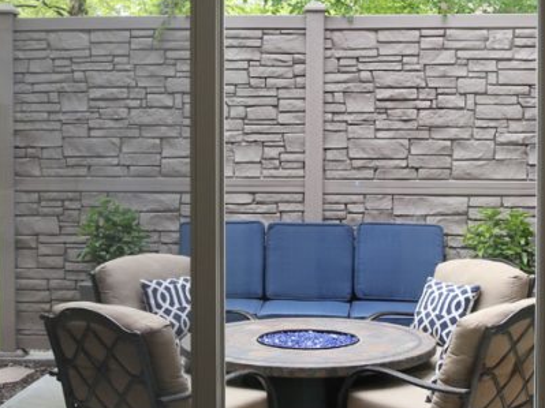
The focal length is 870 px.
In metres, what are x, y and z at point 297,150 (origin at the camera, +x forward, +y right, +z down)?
(5.90, 0.17, -0.37)

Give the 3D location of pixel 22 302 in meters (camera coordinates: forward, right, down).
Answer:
(2.37, -0.67, 0.26)

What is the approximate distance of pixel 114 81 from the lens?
2261 mm

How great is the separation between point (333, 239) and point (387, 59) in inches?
48.9

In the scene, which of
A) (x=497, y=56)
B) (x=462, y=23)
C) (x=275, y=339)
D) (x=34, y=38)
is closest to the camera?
(x=34, y=38)

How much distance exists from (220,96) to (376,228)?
3.48 metres

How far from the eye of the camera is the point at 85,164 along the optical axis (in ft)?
7.51

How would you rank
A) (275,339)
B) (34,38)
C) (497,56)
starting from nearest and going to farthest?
(34,38), (275,339), (497,56)

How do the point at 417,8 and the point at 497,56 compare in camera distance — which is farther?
the point at 497,56

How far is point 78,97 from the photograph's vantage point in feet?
7.46

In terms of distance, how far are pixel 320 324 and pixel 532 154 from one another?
5.92ft

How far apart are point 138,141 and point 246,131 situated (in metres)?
3.69

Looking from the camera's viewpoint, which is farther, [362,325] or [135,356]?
[362,325]

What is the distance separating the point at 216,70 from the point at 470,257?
3430 millimetres

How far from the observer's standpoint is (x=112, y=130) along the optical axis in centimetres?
228

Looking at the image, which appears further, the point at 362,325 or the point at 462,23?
the point at 362,325

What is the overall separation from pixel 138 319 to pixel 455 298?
2.67 metres

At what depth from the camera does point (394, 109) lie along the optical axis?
5.76 m

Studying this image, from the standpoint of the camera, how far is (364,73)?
5.83 metres

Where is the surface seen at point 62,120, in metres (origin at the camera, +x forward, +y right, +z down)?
(2.29, -0.55, -0.22)

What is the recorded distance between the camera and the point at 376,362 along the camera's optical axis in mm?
3810

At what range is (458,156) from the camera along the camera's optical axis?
18.2ft

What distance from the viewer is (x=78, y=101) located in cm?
228
